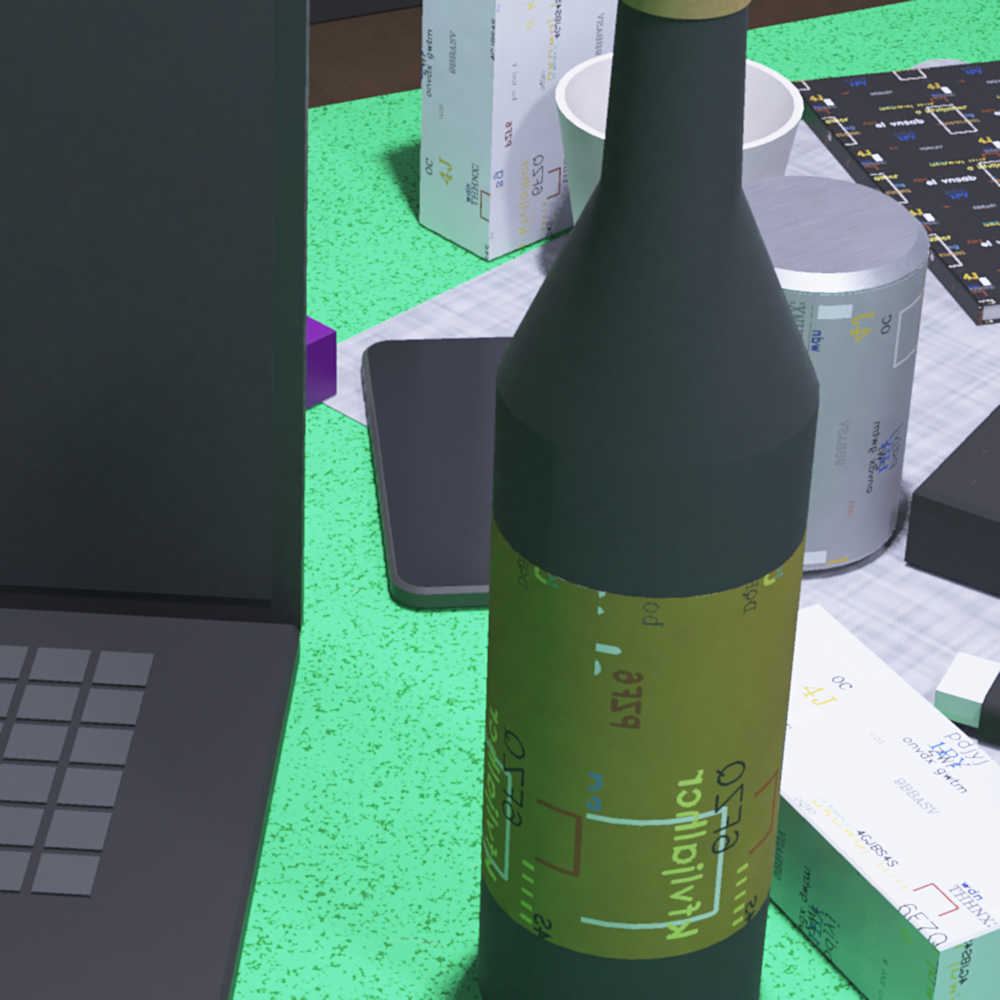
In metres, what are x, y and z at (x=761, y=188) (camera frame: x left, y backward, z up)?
(-0.083, -0.951, 0.099)

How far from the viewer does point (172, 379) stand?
0.880 metres

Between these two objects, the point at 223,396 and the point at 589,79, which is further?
the point at 589,79

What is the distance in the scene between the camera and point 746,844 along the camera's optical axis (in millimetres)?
742

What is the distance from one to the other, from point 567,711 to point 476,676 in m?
0.203

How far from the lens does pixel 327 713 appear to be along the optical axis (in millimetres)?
895

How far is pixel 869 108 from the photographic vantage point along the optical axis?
1.238 metres

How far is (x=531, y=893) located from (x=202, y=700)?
0.167m

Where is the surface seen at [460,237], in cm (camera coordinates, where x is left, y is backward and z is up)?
(1.5, -114.3, 10.1)

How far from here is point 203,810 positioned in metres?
0.836

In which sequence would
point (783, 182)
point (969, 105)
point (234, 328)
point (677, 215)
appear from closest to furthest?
point (677, 215) → point (234, 328) → point (783, 182) → point (969, 105)

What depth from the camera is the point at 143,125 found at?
2.779 feet

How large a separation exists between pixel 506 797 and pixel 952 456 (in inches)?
11.16

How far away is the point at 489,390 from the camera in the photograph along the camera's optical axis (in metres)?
1.039

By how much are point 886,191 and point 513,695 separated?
50.4cm

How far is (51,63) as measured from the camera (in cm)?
84.1

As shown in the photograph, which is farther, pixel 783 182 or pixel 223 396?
pixel 783 182

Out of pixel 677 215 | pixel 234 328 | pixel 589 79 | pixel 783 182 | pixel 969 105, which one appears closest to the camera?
pixel 677 215

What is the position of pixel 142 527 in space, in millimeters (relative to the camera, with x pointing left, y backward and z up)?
(108, -901, -8)

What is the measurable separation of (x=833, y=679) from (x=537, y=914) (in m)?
0.144

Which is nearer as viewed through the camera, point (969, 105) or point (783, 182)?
point (783, 182)

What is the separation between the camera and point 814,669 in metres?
0.856

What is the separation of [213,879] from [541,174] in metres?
0.406
